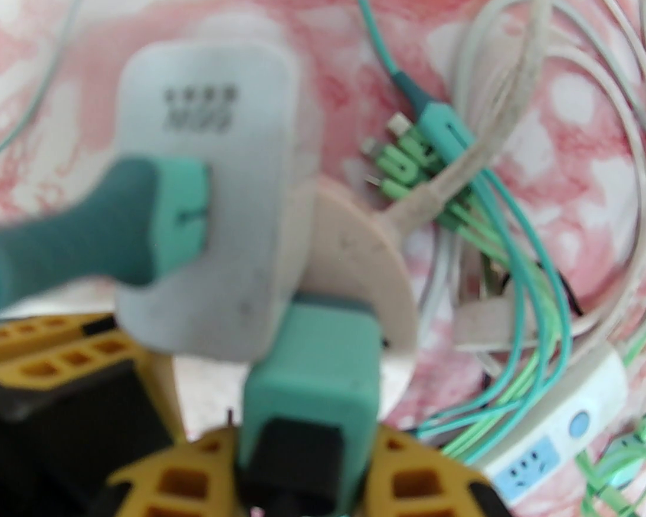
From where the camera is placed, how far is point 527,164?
144 millimetres

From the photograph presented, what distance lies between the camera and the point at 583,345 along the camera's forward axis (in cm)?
15.1

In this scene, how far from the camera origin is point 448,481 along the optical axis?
6.2 centimetres

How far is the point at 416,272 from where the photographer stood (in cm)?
15.2

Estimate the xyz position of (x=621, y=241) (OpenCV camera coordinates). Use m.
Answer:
(0.155, -0.009, 0.156)

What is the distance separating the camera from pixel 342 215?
104 millimetres

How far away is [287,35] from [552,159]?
0.120 metres

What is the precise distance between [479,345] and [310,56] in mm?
119

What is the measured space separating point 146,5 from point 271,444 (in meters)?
0.156

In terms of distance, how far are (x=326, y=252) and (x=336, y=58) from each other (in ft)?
0.245

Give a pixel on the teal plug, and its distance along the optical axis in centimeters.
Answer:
[308, 361], 7.5 centimeters

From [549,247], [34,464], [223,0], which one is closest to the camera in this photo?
[34,464]

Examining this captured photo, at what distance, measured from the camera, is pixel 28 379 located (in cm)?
6.5

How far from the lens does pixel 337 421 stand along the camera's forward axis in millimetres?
67

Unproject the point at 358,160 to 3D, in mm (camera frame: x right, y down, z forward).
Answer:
(13, -36, 140)

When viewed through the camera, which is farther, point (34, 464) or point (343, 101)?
point (343, 101)

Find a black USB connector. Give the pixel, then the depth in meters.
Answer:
(295,461), 0.059 meters

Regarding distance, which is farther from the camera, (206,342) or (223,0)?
(223,0)

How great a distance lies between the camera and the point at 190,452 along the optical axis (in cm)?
7.2
